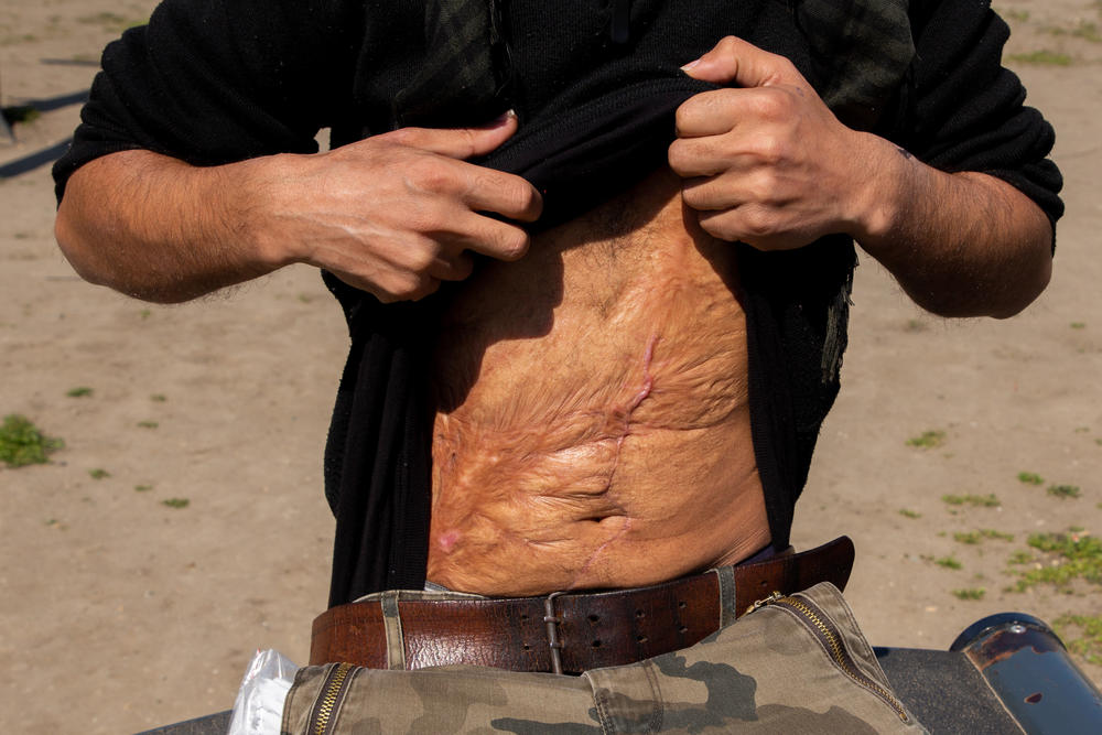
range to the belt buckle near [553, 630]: 106.3 cm
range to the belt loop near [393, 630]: 106.5 cm
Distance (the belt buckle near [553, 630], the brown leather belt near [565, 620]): 1.0 cm
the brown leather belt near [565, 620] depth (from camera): 106.6 cm
